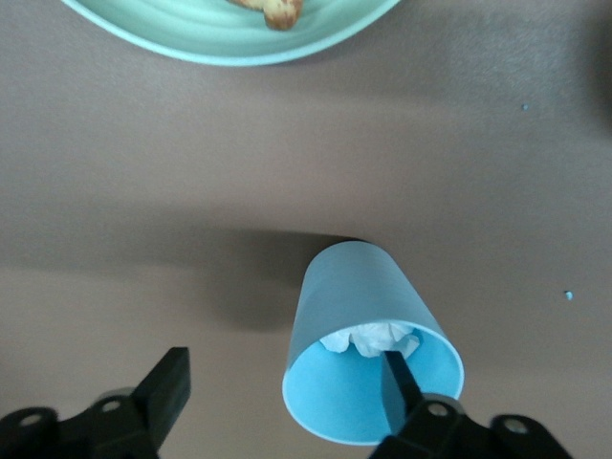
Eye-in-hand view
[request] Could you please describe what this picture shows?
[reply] A black two-fingered gripper is over a greyish surface, with one finger reaching into a light-blue cup lying on its side with white crumpled material inside, and part of a pale green plate holding a brownish item is visible at the top.
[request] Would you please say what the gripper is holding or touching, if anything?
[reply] One finger is inside a light-blue cup; no firm grip is visible
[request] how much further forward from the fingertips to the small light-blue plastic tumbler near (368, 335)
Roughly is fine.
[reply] 3 cm
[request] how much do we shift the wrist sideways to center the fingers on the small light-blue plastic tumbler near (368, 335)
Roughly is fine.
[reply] Right 4 cm
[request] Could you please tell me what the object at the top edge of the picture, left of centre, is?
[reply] A pale green plate
